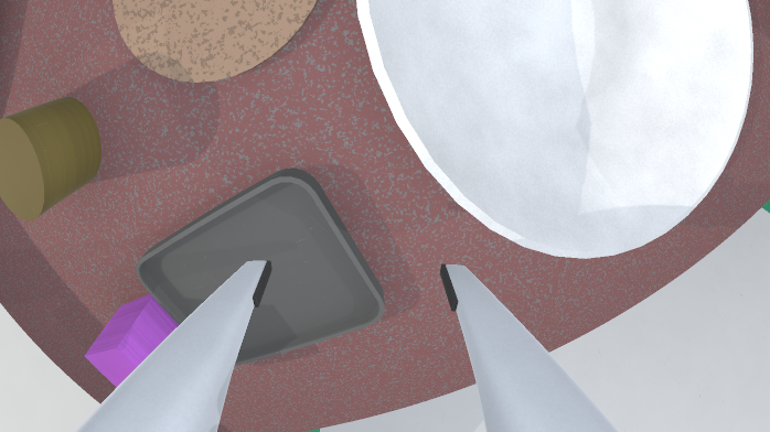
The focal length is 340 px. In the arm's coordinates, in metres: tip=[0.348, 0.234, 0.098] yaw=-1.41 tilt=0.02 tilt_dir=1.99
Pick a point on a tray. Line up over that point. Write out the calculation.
Tray: pixel (299, 256)
Spot straight below the gripper: (358, 214)
Gap right in the picture ≈ -0.028 m
Gap up in the picture ≈ -0.022 m
Picture right, in the arm's axes = (cos(yaw), sin(yaw)) = (cos(-1.41), sin(-1.41)) = (0.160, -0.987)
Picture up, in the arm's axes = (-sin(yaw), cos(yaw)) = (0.987, 0.160)
Move = gap right · picture right + gap up · picture up = -0.028 · (0.160, -0.987) + (-0.022) · (0.987, 0.160) = (-0.026, 0.024) m
New position = tip + move = (0.348, 0.234) + (-0.026, 0.024) = (0.322, 0.258) m
Distance to move = √((-0.026)² + 0.024²) = 0.035 m
Already lined up (within 0.02 m)? 0.035 ≥ 0.02, so no
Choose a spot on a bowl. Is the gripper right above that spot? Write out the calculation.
Bowl: pixel (565, 90)
Spot straight below the gripper: (358, 214)
Gap right in the picture ≈ 0.088 m
Gap up in the picture ≈ 0.065 m
Picture right, in the arm's axes = (cos(yaw), sin(yaw)) = (cos(-1.41), sin(-1.41)) = (0.160, -0.987)
Picture up, in the arm's axes = (-sin(yaw), cos(yaw)) = (0.987, 0.160)
Move = gap right · picture right + gap up · picture up = 0.088 · (0.160, -0.987) + 0.065 · (0.987, 0.160) = (0.078, -0.076) m
New position = tip + move = (0.348, 0.234) + (0.078, -0.076) = (0.426, 0.158) m
Distance to move = √(0.078² + (-0.076)²) = 0.109 m
Lined up (within 0.02 m)? 0.109 ≥ 0.02, so no
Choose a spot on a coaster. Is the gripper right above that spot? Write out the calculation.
Coaster: pixel (212, 14)
Spot straight below the gripper: (358, 214)
Gap right in the picture ≈ -0.059 m
Gap up in the picture ≈ 0.091 m
Picture right, in the arm's axes = (cos(yaw), sin(yaw)) = (cos(-1.41), sin(-1.41)) = (0.160, -0.987)
Picture up, in the arm's axes = (-sin(yaw), cos(yaw)) = (0.987, 0.160)
Move = gap right · picture right + gap up · picture up = -0.059 · (0.160, -0.987) + 0.091 · (0.987, 0.160) = (0.080, 0.073) m
New position = tip + move = (0.348, 0.234) + (0.080, 0.073) = (0.428, 0.307) m
Distance to move = √(0.080² + 0.073²) = 0.108 m
Lined up (within 0.02 m)? 0.108 ≥ 0.02, so no
